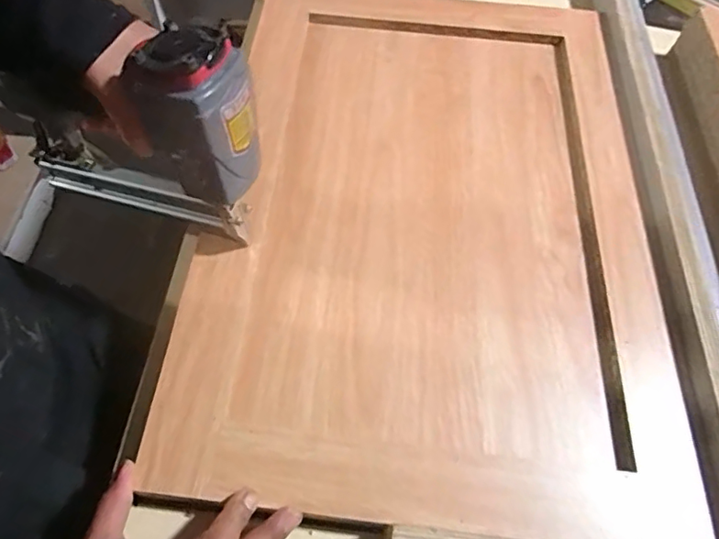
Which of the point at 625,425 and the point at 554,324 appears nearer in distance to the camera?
the point at 625,425

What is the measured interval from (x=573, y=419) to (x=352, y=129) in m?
0.34

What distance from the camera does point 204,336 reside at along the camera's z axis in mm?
407

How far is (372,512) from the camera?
352mm

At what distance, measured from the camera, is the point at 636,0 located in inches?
27.71

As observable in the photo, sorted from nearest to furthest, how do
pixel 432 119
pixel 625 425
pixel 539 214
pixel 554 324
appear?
pixel 625 425 → pixel 554 324 → pixel 539 214 → pixel 432 119

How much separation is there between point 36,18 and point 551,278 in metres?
0.42

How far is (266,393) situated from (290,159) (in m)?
0.24

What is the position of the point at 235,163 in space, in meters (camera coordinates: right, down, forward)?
(-0.084, -0.071, 0.361)

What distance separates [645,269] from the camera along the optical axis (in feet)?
1.57

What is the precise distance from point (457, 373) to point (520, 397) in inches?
1.95

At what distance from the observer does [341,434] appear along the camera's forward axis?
1.282 feet

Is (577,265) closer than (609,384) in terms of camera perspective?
No

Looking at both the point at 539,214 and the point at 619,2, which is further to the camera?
the point at 619,2

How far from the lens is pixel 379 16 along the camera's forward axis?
25.53 inches

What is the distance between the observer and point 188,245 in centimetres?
48.7

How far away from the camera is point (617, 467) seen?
38.7 cm

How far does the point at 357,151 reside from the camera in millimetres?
544

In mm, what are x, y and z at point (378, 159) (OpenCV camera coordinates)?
(18, -108, 542)

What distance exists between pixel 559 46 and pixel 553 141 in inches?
5.97

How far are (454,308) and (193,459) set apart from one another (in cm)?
23.9

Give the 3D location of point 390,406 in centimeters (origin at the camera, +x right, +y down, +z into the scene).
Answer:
(2.3, 10.4, 40.6)

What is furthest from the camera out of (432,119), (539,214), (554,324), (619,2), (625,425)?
(619,2)
